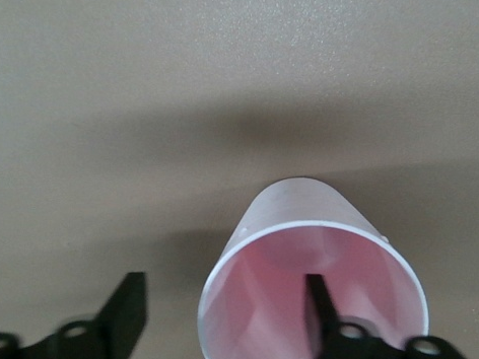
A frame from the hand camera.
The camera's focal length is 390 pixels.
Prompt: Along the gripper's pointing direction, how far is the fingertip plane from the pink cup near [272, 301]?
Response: approximately 1.9 centimetres

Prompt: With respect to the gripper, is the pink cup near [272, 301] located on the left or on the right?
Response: right

